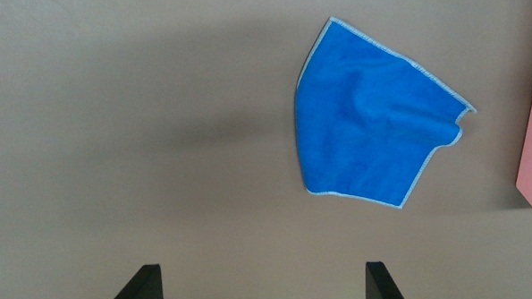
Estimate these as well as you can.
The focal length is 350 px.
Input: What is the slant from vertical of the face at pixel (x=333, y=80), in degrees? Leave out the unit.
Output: 84
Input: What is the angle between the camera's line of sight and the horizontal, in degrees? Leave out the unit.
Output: 64
